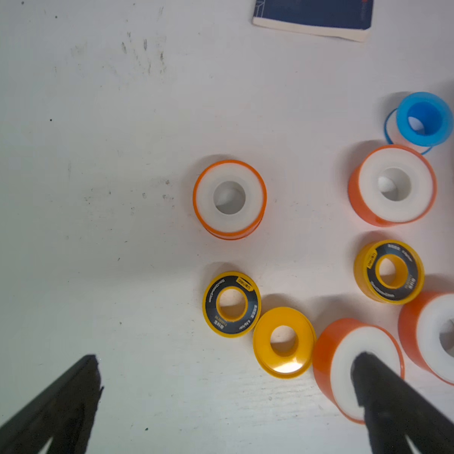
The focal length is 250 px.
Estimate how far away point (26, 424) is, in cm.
6.4
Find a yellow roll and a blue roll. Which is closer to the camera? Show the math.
Yellow roll: at (262, 341), depth ≈ 22.5 cm
Blue roll: at (426, 114), depth ≈ 25.9 cm
Depths: 22.5 < 25.9
Closer: yellow roll
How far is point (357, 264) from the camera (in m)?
0.242
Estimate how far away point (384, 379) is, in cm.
7.8
